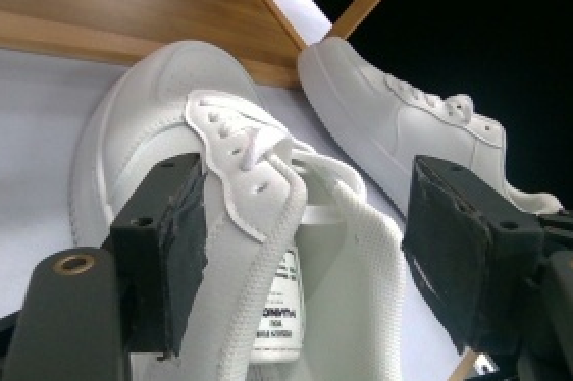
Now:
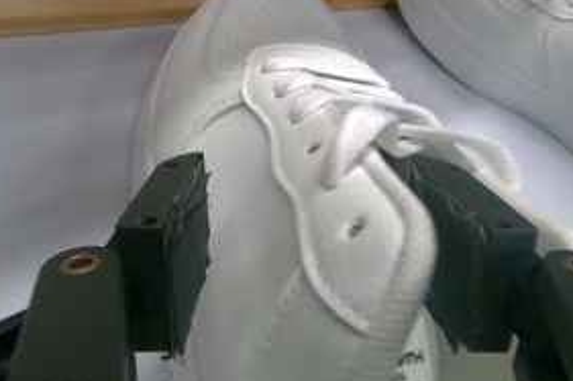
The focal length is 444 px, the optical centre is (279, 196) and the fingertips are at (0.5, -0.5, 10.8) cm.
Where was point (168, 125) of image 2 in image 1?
[119, 132]
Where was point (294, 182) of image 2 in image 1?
[222, 169]
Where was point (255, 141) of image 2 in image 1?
[192, 147]
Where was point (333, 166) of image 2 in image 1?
[248, 159]
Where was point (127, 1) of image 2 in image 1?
[83, 39]
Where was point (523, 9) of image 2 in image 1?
[384, 90]
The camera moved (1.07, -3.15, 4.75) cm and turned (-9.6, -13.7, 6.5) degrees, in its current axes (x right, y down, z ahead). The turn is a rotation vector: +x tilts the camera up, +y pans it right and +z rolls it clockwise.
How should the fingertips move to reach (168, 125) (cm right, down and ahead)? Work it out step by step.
In image 1: (119, 132)
Lens distortion: small
Without the rotation = (119, 132) rotated by (9.6, 13.7, -6.5) degrees = (218, 72)
Disparity in y = 72 - 125 = -53 px
Pixels from centre = 72 - 196 = -124 px
Depth = (focal length × move down - pixels from centre × move ahead) / disparity = (444 × (-3.15) - (-124) × 4.75) / (-53) = (-1398.6 - (-589)) / (-53) = -809.6 / (-53) = 15.3 cm
Right of the camera = (x - centre x) × depth / focal length = (168 - 279) × 15.3 / 444 = -3.8 cm
Down from the camera = (y - centre y) × depth / focal length = (125 - 196) × 15.3 / 444 = -2.4 cm
From the fingertips = (right, down, depth) - fingertips = (-3.8, -2.4, 15.3) - (0.5, -0.5, 10.8) = (-4.3, -1.9, 4.5) cm
Between the fingers? no
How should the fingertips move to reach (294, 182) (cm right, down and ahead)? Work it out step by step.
In image 1: (222, 169)
Lens distortion: small
Without the rotation = (222, 169) rotated by (9.6, 13.7, -6.5) degrees = (322, 94)
Disparity in y = 94 - 182 = -88 px
Pixels from centre = 94 - 196 = -102 px
Depth = (focal length × move down - pixels from centre × move ahead) / disparity = (444 × (-3.15) - (-102) × 4.75) / (-88) = (-1398.6 - (-484.5)) / (-88) = -914.1 / (-88) = 10.4 cm
Right of the camera = (x - centre x) × depth / focal length = (294 - 279) × 10.4 / 444 = 0.4 cm
Down from the camera = (y - centre y) × depth / focal length = (182 - 196) × 10.4 / 444 = -0.3 cm
From the fingertips = (right, down, depth) - fingertips = (0.4, -0.3, 10.4) - (0.5, -0.5, 10.8) = (-0.1, 0.2, -0.4) cm
Between the fingers? yes
